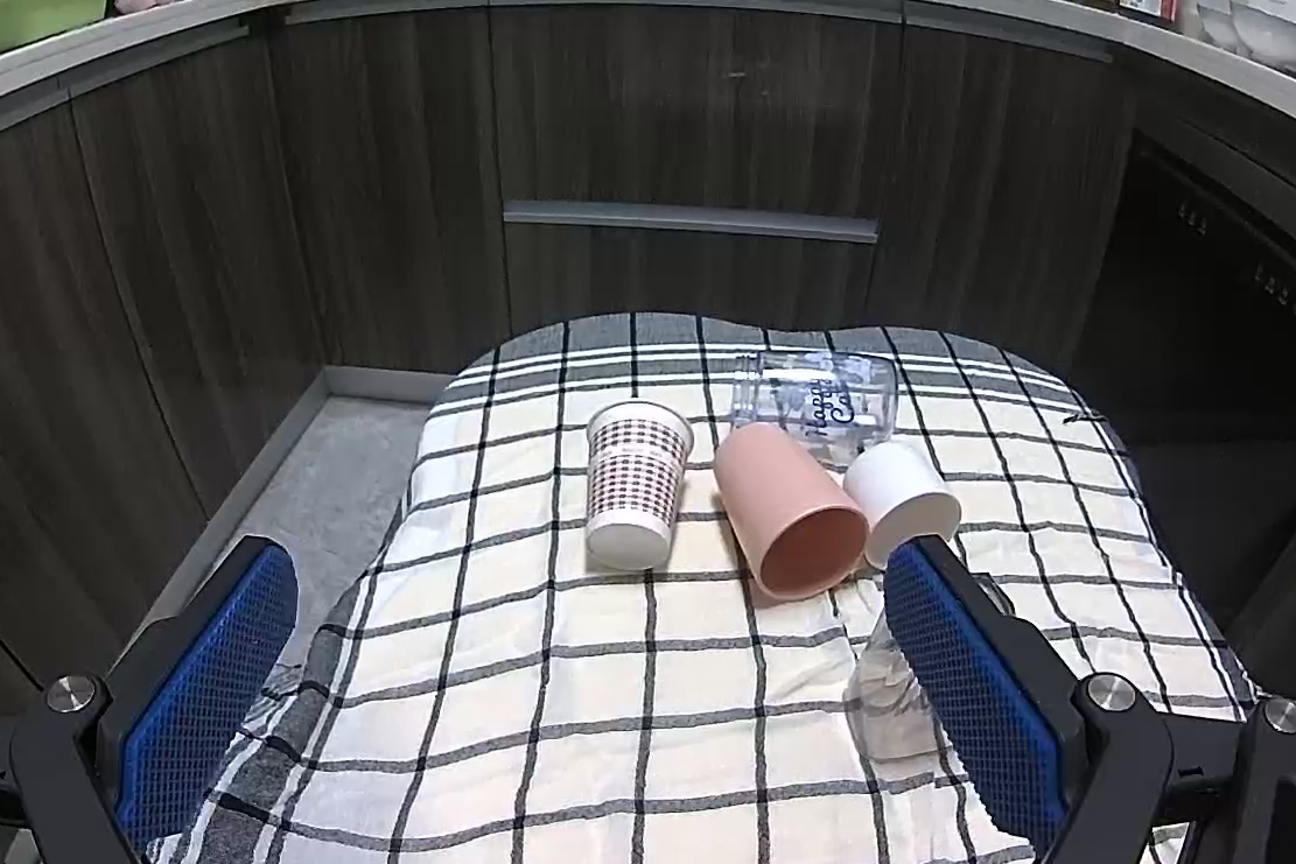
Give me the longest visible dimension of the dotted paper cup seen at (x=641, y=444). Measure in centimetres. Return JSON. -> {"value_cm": 10.8}
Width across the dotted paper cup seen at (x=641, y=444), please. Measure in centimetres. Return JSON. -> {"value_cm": 5.7}
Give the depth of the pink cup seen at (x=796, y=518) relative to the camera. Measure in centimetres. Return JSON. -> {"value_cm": 37.4}
